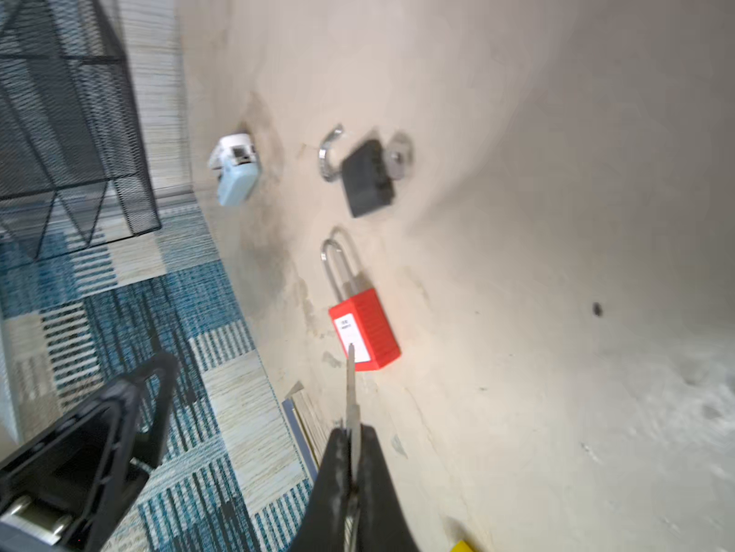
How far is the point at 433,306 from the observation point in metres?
0.164

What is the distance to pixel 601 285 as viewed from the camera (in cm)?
10.2

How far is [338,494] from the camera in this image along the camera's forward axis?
0.068 metres

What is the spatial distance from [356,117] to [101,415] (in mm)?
210

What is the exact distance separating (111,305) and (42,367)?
0.427 feet

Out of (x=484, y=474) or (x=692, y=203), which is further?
(x=484, y=474)

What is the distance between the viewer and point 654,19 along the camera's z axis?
77mm

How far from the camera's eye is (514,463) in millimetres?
153

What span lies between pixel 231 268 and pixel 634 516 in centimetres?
56.3

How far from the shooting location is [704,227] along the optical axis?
8.1 cm

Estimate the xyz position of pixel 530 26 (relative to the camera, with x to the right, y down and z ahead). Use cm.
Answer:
(4.9, -7.1, 9.6)

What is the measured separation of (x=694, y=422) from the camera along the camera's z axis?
0.309ft

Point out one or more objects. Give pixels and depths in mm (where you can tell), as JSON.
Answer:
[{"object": "red padlock", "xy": [365, 334], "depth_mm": 191}, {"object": "key", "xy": [351, 382]}]

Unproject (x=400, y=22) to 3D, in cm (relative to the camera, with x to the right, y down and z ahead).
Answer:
(1.4, -10.0, 13.0)

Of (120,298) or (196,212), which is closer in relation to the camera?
(120,298)

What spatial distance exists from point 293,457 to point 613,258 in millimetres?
642

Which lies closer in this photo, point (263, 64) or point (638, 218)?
point (638, 218)

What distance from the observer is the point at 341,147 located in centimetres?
18.8
